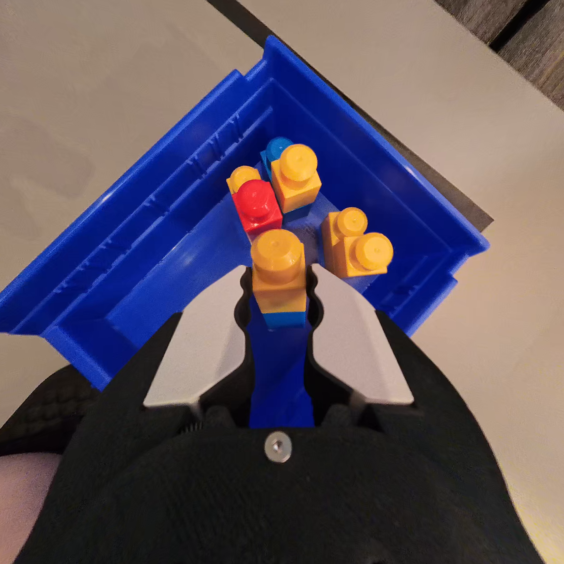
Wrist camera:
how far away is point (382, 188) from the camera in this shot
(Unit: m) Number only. 0.193
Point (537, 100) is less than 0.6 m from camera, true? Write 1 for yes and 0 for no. 1
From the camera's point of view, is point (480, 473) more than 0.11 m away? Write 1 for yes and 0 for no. 0
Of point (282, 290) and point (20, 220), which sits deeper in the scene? point (20, 220)
